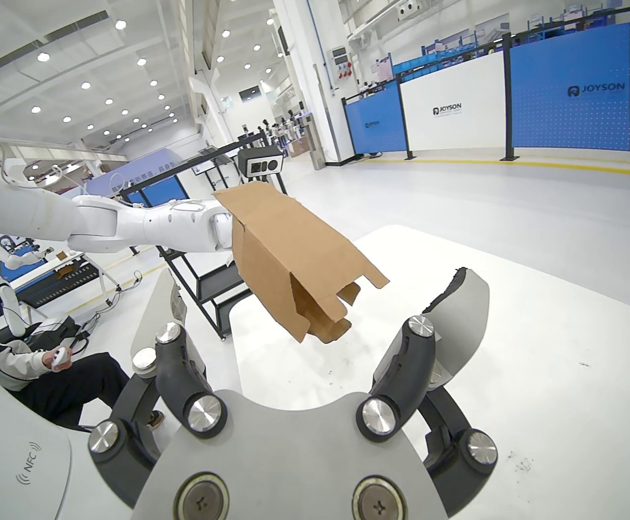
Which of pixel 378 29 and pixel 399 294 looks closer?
pixel 399 294

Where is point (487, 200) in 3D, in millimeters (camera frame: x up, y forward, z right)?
(496, 1841, 1616)

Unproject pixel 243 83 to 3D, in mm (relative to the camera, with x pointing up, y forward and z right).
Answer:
(3646, 4753, -1039)

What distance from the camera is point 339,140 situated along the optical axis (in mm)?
4059

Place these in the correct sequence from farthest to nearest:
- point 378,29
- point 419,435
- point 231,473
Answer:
point 378,29
point 419,435
point 231,473

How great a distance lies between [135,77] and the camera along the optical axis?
4721 millimetres

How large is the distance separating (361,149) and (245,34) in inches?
131.32

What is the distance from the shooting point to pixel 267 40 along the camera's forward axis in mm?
4583

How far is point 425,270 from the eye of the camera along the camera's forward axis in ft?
1.736

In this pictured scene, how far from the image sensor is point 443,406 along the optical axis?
0.243 ft

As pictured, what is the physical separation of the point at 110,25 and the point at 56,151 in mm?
2838

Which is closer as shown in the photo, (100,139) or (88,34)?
(88,34)

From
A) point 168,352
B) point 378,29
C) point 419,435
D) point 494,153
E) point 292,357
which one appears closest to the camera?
point 168,352

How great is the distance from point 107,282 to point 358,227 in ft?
10.664

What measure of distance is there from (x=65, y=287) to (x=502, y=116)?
4.953 metres

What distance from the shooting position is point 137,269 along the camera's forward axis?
10.918 ft

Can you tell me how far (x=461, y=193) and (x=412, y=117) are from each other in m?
1.578

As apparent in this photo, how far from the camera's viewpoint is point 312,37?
10.848ft

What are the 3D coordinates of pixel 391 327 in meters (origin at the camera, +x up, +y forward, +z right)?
(-0.129, 0.440, 0.181)

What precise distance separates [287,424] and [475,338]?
6.3 cm

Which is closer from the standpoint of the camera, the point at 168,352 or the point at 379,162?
the point at 168,352

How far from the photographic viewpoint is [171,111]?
5146 millimetres

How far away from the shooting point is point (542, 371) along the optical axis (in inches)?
11.24
